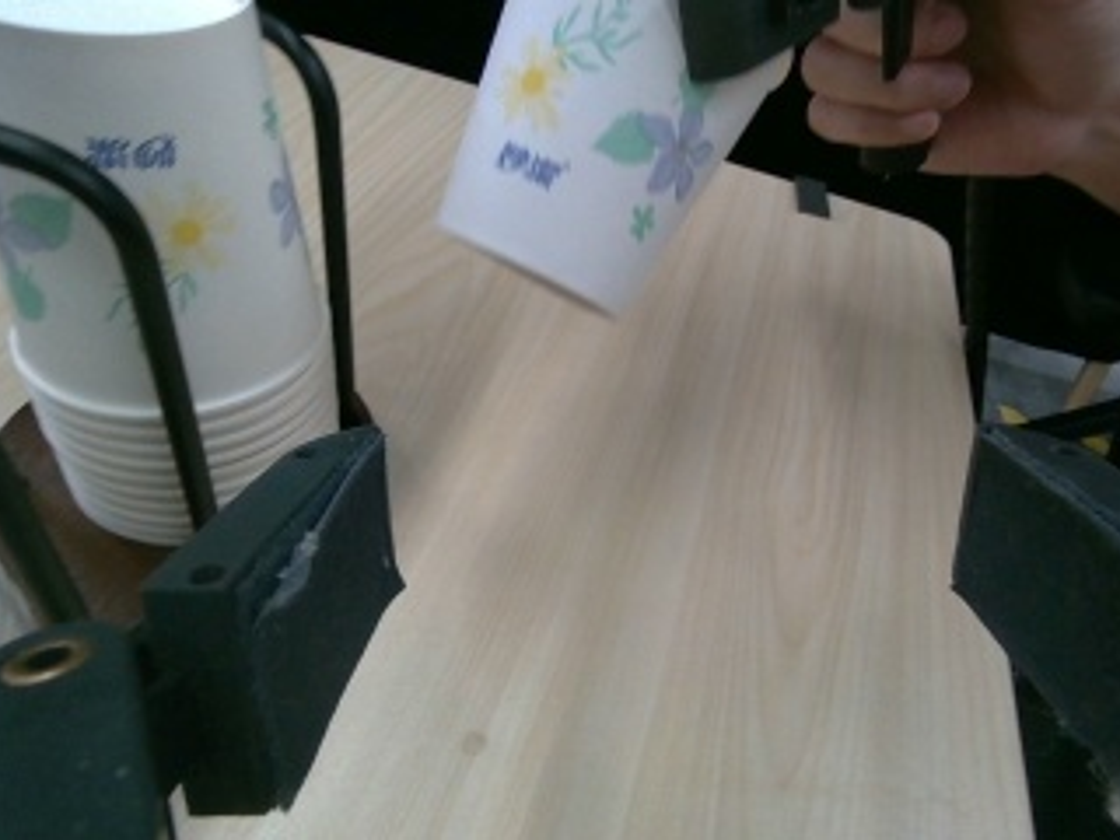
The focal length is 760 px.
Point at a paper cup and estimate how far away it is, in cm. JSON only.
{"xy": [600, 138], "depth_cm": 17.1}
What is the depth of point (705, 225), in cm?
42.4
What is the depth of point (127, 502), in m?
0.191
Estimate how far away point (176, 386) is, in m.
0.153
